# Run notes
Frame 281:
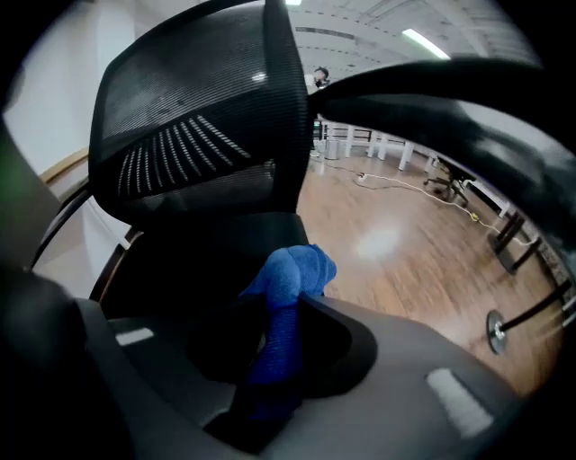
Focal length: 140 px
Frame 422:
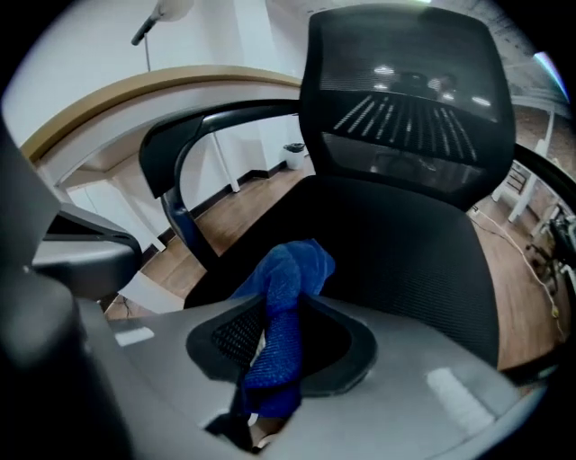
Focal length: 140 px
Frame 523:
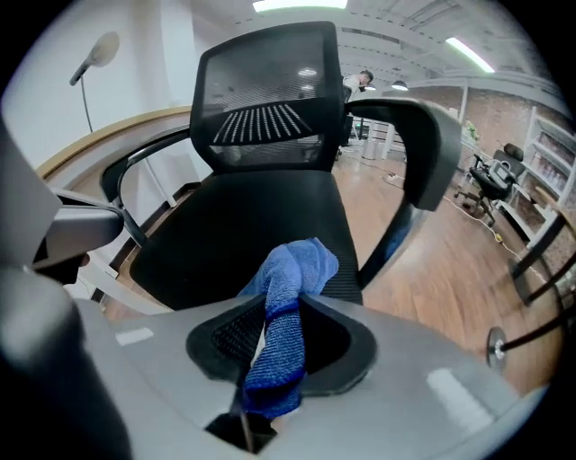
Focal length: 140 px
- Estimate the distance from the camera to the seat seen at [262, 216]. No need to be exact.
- The depth is 12 inches.
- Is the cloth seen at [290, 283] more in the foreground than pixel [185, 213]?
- yes
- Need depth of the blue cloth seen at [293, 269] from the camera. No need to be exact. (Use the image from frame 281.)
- Roughly 4 inches.
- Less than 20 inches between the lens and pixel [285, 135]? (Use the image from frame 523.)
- yes
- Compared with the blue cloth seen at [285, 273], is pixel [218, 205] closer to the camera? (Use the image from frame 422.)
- no
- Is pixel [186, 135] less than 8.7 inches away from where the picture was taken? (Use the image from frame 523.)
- no
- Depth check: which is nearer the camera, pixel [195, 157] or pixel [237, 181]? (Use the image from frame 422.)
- It's pixel [195, 157].
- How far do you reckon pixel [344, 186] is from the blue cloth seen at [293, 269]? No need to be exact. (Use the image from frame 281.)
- Looks like 56 inches.
